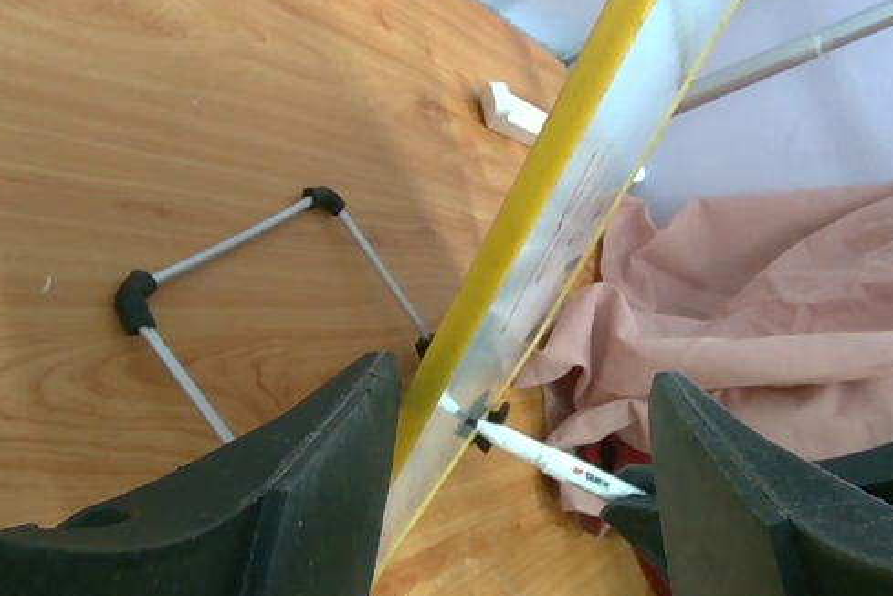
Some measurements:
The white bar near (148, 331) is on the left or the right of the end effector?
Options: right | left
left
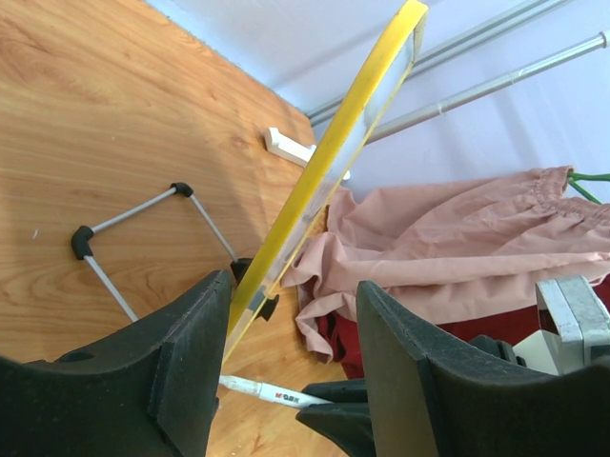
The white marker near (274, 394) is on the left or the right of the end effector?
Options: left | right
left
